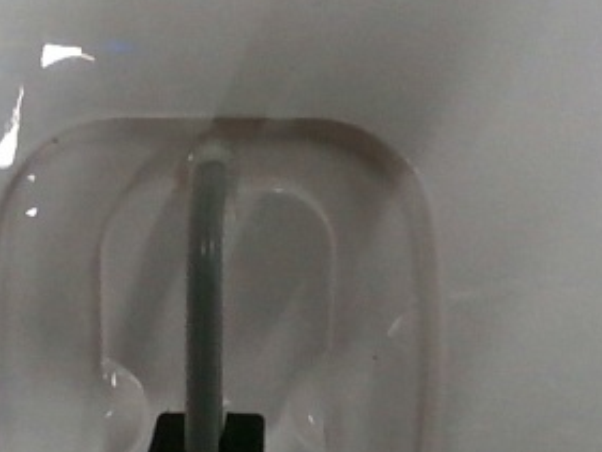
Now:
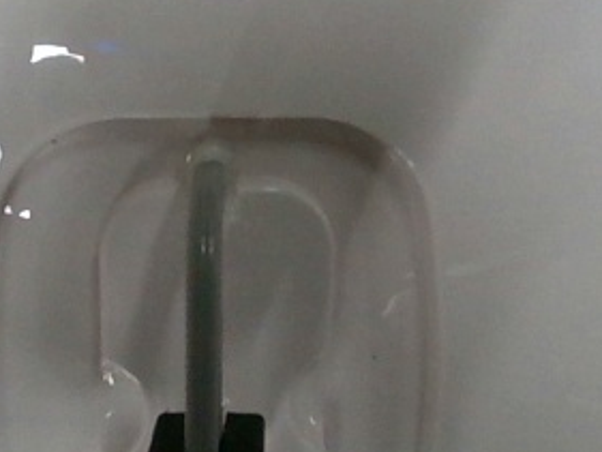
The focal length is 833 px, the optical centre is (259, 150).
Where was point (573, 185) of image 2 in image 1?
[594, 203]
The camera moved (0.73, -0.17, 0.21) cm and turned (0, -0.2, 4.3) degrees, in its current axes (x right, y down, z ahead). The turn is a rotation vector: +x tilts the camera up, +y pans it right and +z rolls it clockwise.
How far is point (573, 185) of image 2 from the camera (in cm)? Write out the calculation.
In image 1: (594, 203)
Lens distortion: small
With the camera's turn undone = (594, 203) rotated by (0, 0.2, -4.3) degrees = (600, 178)
Parallax in x = 600 - 573 = 27 px
Pixels from centre = 600 - 259 = 341 px
Depth = (focal length * move right - pixels from centre * move ahead) / parallax = (833 * 0.73 - 341 * 0.21) / 27 = (608.09 - 71.61) / 27 = 536.48 / 27 = 19.9 cm
